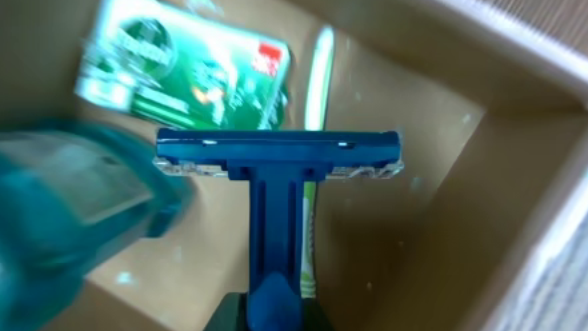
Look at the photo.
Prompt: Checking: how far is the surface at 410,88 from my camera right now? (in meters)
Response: Estimated at 0.211m.

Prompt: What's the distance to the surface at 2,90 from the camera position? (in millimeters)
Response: The surface at 2,90 sits about 157mm away.

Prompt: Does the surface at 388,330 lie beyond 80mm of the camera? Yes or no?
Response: yes

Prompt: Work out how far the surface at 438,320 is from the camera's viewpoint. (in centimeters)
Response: Roughly 14.6cm from the viewpoint.

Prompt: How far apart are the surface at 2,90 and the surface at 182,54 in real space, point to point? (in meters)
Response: Close to 0.071m.

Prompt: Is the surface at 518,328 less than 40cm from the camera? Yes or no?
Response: yes

